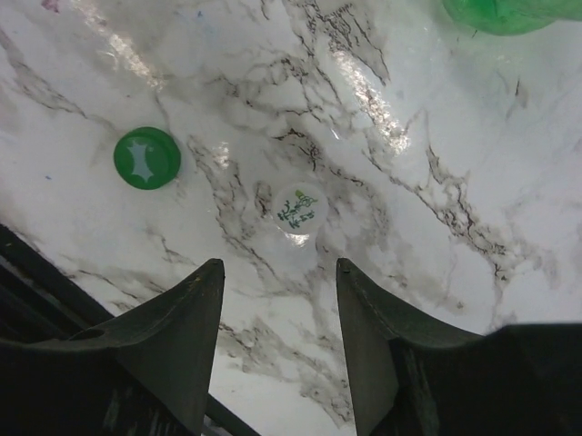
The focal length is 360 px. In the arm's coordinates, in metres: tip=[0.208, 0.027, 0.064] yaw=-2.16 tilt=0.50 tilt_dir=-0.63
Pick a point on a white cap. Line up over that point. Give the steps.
White cap: at (300, 204)
Going straight down, the gripper lands at: (280, 220)
Offset right in the picture ≈ 0.012 m
Offset up in the picture ≈ 0.009 m
Picture right, in the arm's axes = (cos(yaw), sin(yaw)) = (cos(-2.16), sin(-2.16)) = (-0.556, -0.831)
Picture up, in the arm's axes = (-sin(yaw), cos(yaw)) = (0.831, -0.556)
Move = offset right × picture right + offset up × picture up = 0.012 × (-0.556, -0.831) + 0.009 × (0.831, -0.556) = (0.001, -0.015) m
New position = tip + move = (0.208, 0.027) + (0.001, -0.015) = (0.209, 0.012) m
Length of the move = √(0.001² + (-0.015)²) = 0.015 m
Lined up before the move (within 0.02 m)? 0.015 < 0.02, so yes
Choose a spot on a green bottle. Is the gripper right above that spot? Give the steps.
Green bottle: at (497, 17)
Going straight down, the gripper lands at: (280, 220)
Offset right in the picture ≈ 0.083 m
Offset up in the picture ≈ 0.094 m
Picture right, in the arm's axes = (cos(yaw), sin(yaw)) = (cos(-2.16), sin(-2.16)) = (-0.556, -0.831)
Picture up, in the arm's axes = (-sin(yaw), cos(yaw)) = (0.831, -0.556)
Move = offset right × picture right + offset up × picture up = 0.083 × (-0.556, -0.831) + 0.094 × (0.831, -0.556) = (0.032, -0.121) m
New position = tip + move = (0.208, 0.027) + (0.032, -0.121) = (0.240, -0.094) m
Length of the move = √(0.032² + (-0.121)²) = 0.125 m
Lined up (within 0.02 m)? 0.125 ≥ 0.02, so no
